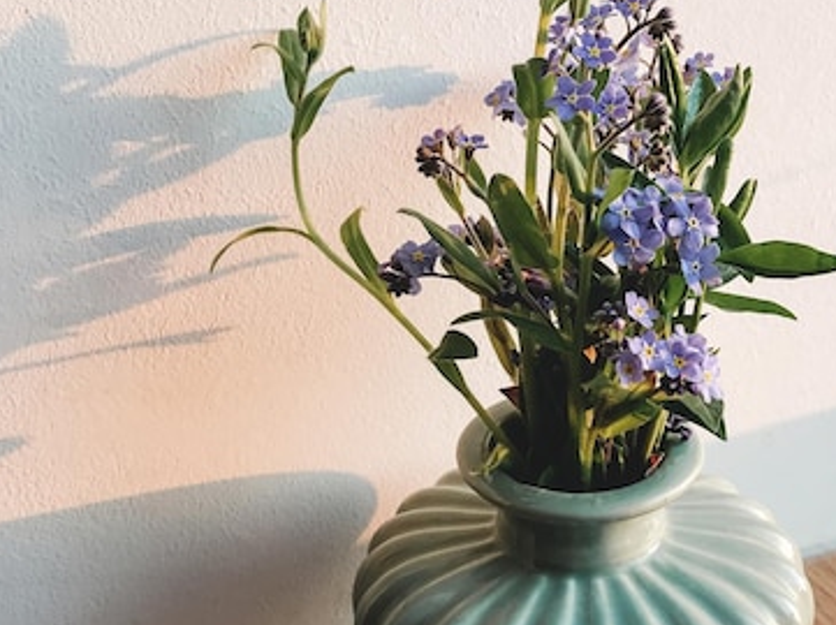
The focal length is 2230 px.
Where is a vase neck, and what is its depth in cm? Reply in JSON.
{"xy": [580, 540], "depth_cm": 46.1}
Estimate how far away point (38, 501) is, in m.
0.51
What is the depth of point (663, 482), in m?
0.46
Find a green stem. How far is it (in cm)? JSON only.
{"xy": [378, 292], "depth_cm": 47.4}
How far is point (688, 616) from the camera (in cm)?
45.9
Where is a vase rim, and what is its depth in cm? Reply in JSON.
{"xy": [580, 501], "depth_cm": 45.5}
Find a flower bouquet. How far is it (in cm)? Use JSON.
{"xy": [580, 184], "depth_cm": 43.1}
